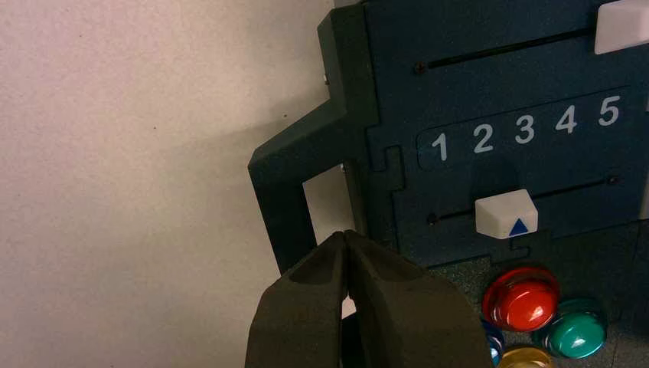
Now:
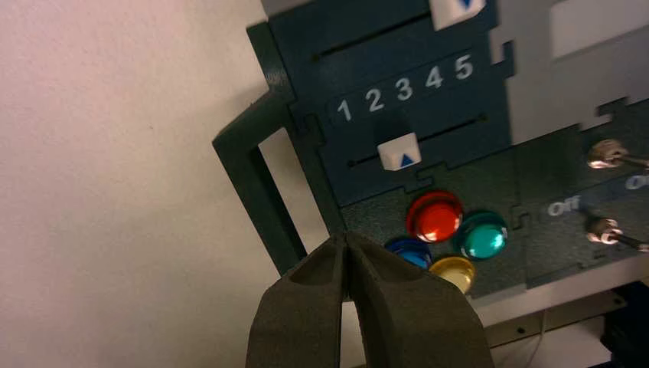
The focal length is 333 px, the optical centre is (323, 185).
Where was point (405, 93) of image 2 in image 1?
[525, 135]
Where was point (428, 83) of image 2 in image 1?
[558, 126]
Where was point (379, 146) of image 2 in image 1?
[479, 201]
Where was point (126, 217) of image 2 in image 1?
[106, 232]
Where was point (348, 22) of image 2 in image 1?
[476, 25]
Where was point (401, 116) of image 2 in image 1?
[512, 164]
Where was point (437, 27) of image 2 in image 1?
[599, 49]
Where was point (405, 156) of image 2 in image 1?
[519, 221]
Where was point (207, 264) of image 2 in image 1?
[197, 299]
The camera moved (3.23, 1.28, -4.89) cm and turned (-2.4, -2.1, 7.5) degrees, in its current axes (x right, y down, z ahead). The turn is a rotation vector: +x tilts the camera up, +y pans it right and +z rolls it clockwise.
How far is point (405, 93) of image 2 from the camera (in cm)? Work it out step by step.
Match in image 1: (525, 135)
Lens distortion: small
Without the rotation = (525, 135) rotated by (2.4, 2.1, -7.5) degrees = (534, 92)
Shift in x = 534 − 405 = 129 px
Pixels from centre = 534 − 323 = 211 px
Depth = (focal length × move right − pixels from centre × move ahead) ÷ shift = (333 × 3.23 − 211 × (-4.89)) ÷ 129 = (1075.59 − (-1031.79)) ÷ 129 = 2107.38 ÷ 129 = 16.3 cm
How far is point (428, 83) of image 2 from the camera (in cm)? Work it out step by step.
Match in image 1: (558, 126)
Lens distortion: small
Without the rotation = (558, 126) rotated by (2.4, 2.1, -7.5) degrees = (568, 77)
Shift in x = 568 − 428 = 140 px
Pixels from centre = 568 − 323 = 245 px
Depth = (focal length × move right − pixels from centre × move ahead) ÷ shift = (333 × 3.23 − 245 × (-4.89)) ÷ 140 = (1075.59 − (-1198.05)) ÷ 140 = 2273.64 ÷ 140 = 16.2 cm
